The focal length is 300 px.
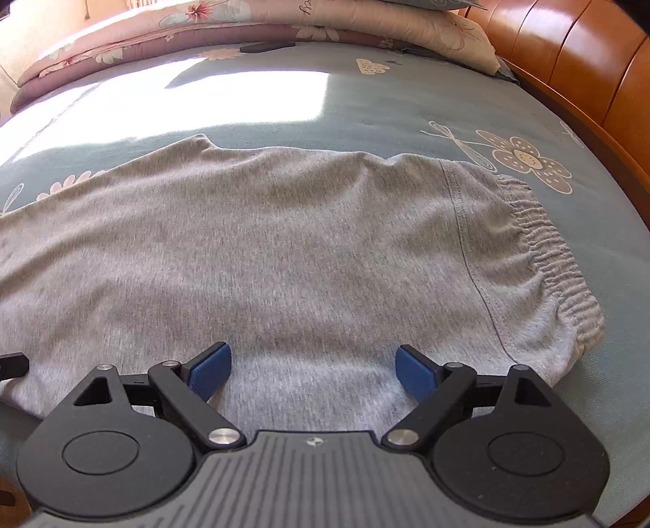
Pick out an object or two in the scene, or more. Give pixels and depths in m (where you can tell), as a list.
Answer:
- glossy orange-brown wooden headboard [569, 53]
- pink floral quilt [202, 24]
- gathered elastic waistband [556, 261]: 0.158 m

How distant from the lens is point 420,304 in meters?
0.169

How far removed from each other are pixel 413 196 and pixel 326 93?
280 millimetres

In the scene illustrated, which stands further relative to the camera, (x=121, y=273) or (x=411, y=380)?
(x=121, y=273)

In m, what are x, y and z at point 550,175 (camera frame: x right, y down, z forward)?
(0.326, -0.144, 0.307)

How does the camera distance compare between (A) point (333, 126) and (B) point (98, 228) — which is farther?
(A) point (333, 126)

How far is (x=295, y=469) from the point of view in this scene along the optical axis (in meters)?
0.049

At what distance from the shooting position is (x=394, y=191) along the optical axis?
0.217 meters

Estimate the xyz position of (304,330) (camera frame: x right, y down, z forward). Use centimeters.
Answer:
(-0.6, 2.7, 16.0)

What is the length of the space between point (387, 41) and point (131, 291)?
93.5 cm

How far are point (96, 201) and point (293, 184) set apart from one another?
0.635ft

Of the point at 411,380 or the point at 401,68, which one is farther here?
the point at 401,68

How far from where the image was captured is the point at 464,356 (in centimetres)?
14.7

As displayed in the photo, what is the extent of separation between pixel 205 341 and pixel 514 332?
177mm

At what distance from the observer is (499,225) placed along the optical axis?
0.182m

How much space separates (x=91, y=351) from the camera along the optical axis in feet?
0.483

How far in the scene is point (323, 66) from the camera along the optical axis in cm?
48.7

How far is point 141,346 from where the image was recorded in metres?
0.151
